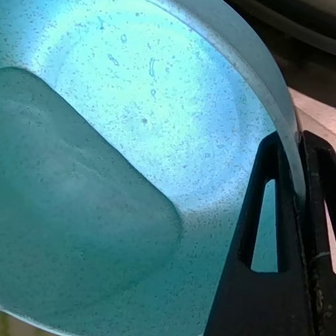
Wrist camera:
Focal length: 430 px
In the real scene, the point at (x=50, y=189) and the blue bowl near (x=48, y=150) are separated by 14 mm, point to point.
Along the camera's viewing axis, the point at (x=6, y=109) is 159 mm out.
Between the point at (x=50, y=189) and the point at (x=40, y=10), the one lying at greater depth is the point at (x=50, y=189).
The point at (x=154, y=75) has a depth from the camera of 152 mm.
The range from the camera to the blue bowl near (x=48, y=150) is 168 mm.
